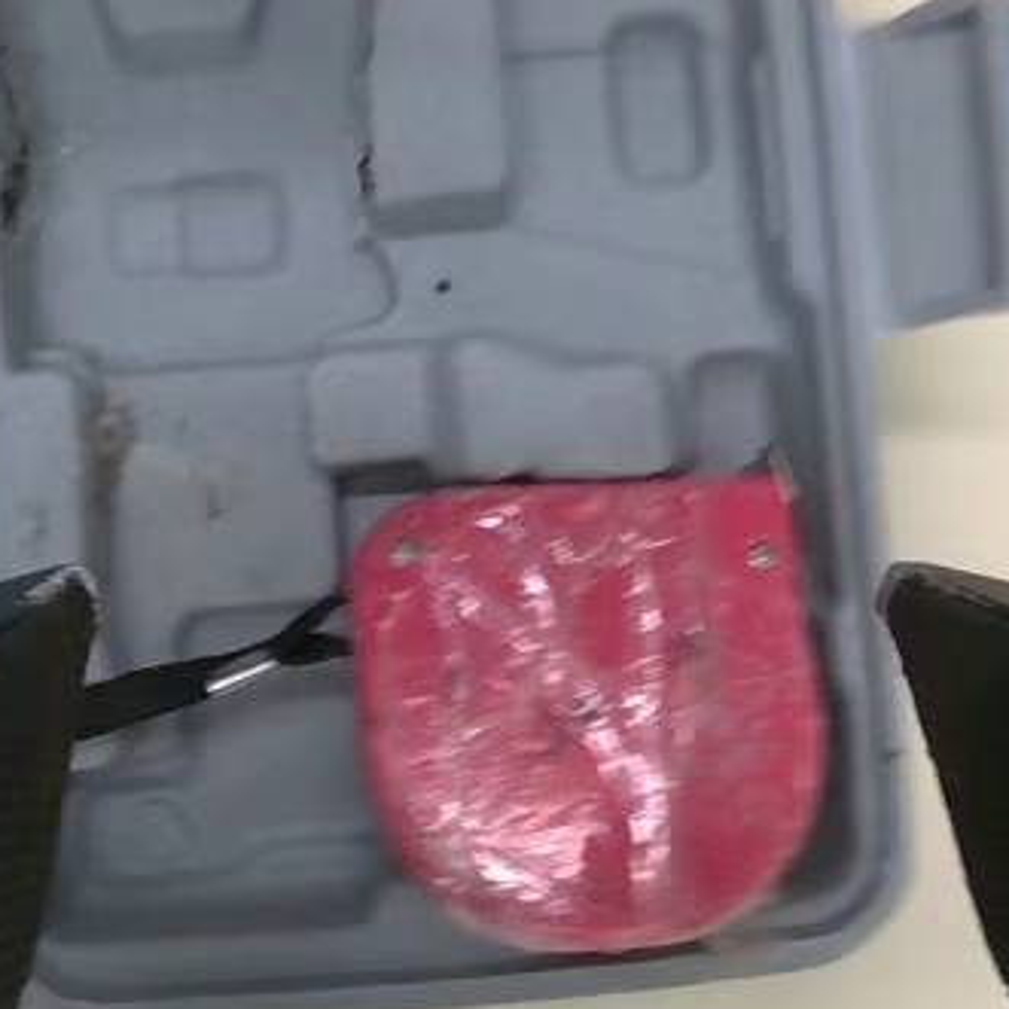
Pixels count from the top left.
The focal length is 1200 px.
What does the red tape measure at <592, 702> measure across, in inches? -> 2.2 in
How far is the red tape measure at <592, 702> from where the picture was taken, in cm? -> 14.2 cm
